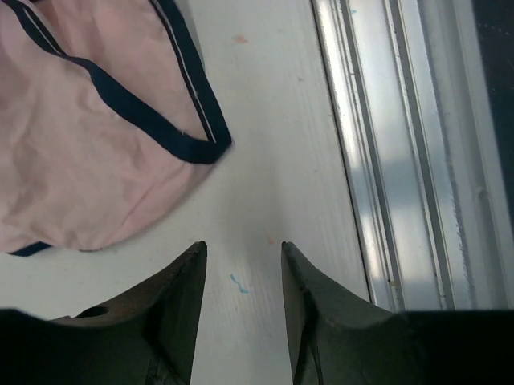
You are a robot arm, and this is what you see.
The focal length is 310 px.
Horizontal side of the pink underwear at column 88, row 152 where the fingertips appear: right
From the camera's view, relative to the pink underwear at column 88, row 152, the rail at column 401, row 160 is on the right.
